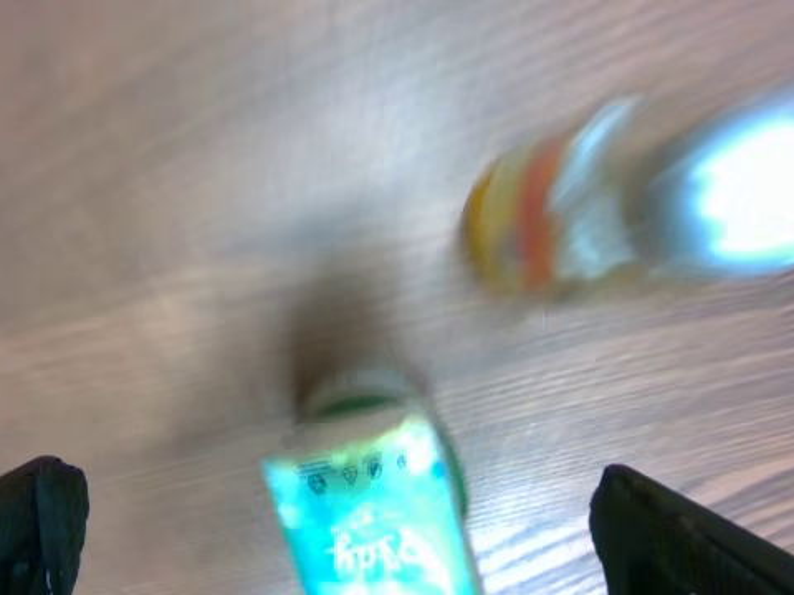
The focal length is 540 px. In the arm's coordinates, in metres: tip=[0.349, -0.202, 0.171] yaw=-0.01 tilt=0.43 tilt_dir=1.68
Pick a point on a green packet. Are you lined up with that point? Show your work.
Green packet: pixel (366, 486)
Where the gripper would land: (348, 355)
Gap right in the picture ≈ 0.008 m
Gap up in the picture ≈ -0.025 m
Picture right, in the arm's axes = (cos(yaw), sin(yaw)) = (cos(-0.01), sin(-0.01)) = (1.000, -0.010)
Picture up, in the arm's axes = (-sin(yaw), cos(yaw)) = (0.010, 1.000)
Move = gap right × picture right + gap up × picture up = 0.008 × (1.000, -0.010) + (-0.025) × (0.010, 1.000) = (0.008, -0.025) m
Target = tip + move = (0.349, -0.202) + (0.008, -0.025) = (0.357, -0.227) m
Length of the move = √(0.008² + (-0.025)²) = 0.026 m
Lined up (within 0.02 m)? 0.026 ≥ 0.02, so no
